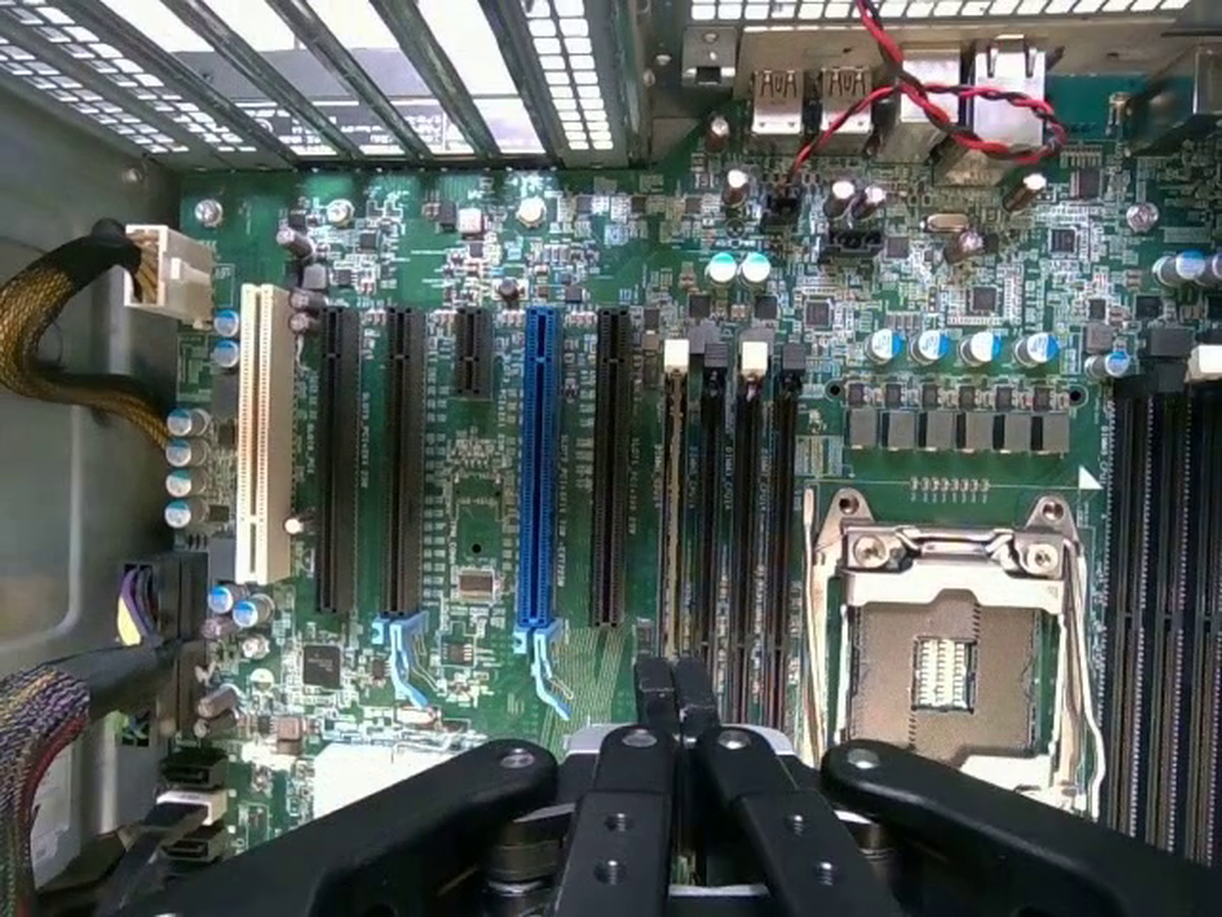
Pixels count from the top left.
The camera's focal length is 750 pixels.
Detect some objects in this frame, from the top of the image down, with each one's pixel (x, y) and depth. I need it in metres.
1. white power connector: [180, 289]; 0.211 m
2. braided cable bundle: [31, 300]; 0.161 m
3. blue expansion slot: [543, 323]; 0.212 m
4. black expansion slot: [474, 346]; 0.213 m
5. black expansion slot: [613, 354]; 0.212 m
6. white PCI slot: [266, 363]; 0.211 m
7. black expansion slot: [405, 381]; 0.216 m
8. black expansion slot: [787, 388]; 0.203 m
9. black expansion slot: [338, 411]; 0.219 m
10. green motherboard: [552, 432]; 0.214 m
11. black memory slot: [674, 447]; 0.214 m
12. black memory slot: [743, 541]; 0.212 m
13. black expansion slot: [705, 575]; 0.214 m
14. black memory slot: [1201, 688]; 0.204 m
15. black expansion slot: [1161, 728]; 0.204 m

